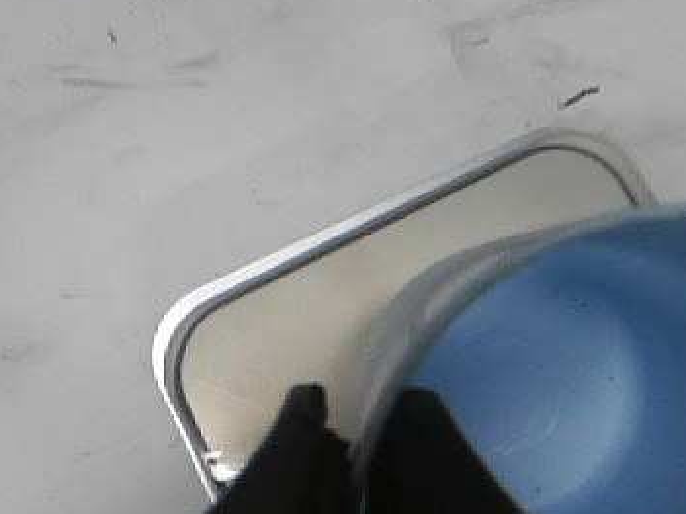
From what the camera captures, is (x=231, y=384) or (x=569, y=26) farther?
(x=569, y=26)

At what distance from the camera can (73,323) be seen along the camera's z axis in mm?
288

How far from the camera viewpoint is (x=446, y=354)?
0.181 meters

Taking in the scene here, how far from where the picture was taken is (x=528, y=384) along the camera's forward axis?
0.598 ft

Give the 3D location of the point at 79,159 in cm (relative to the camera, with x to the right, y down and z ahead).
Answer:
(-8.1, -3.0, 29.8)

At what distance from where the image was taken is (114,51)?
306 millimetres

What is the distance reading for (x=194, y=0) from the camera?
0.310 meters

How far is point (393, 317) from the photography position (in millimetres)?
235

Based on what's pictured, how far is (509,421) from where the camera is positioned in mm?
183

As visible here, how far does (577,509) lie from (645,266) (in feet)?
0.159

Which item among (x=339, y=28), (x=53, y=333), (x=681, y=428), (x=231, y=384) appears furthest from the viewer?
(x=339, y=28)

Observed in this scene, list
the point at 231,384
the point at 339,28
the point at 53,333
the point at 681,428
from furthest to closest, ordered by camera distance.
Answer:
the point at 339,28
the point at 53,333
the point at 231,384
the point at 681,428

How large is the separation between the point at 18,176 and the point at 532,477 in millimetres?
188

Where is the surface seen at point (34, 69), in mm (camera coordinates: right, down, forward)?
(-97, -59, 304)

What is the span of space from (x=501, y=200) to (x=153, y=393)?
116 mm

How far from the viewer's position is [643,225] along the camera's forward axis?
0.540 ft

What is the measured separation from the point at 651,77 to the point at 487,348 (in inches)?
6.55

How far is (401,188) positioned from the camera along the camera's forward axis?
0.976 feet

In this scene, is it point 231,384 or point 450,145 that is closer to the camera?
point 231,384

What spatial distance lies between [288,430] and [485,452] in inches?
3.19

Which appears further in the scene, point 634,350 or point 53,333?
point 53,333

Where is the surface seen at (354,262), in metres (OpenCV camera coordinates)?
(0.003, 0.002, 0.253)

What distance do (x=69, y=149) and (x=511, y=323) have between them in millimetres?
172
